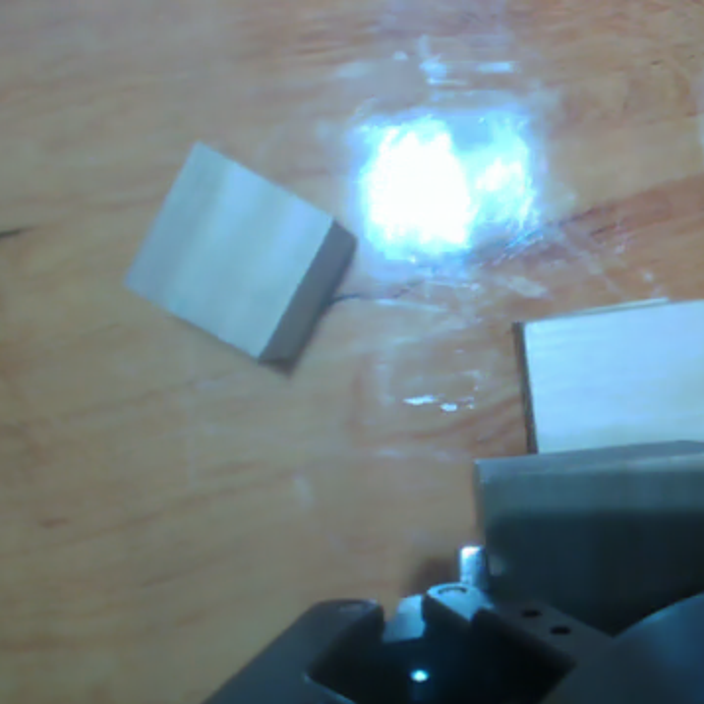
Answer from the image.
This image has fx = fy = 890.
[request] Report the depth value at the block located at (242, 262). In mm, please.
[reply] 333 mm.
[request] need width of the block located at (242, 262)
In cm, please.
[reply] 7.7 cm.
